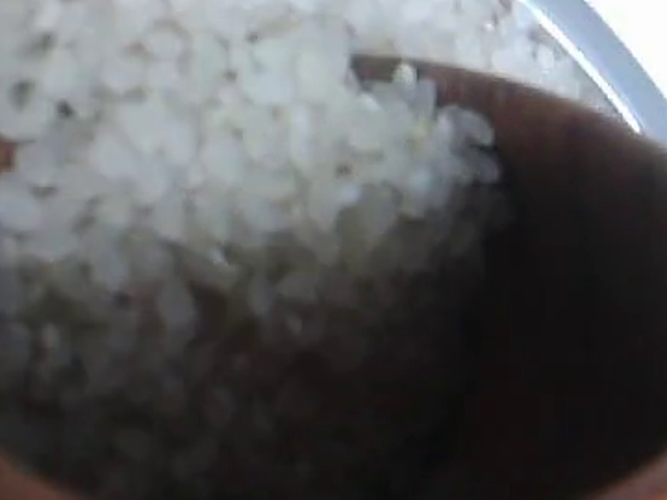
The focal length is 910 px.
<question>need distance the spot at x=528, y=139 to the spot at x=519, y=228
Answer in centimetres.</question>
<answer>About 1.1 centimetres.</answer>
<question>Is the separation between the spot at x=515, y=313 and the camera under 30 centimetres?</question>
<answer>Yes.</answer>
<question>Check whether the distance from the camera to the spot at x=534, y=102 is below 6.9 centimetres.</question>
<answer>No.</answer>
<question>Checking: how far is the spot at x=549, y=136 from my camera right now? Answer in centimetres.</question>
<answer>About 10.5 centimetres.</answer>
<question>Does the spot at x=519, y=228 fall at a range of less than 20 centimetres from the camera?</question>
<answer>Yes.</answer>
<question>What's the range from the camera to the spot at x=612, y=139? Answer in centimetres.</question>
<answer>About 9.9 centimetres.</answer>
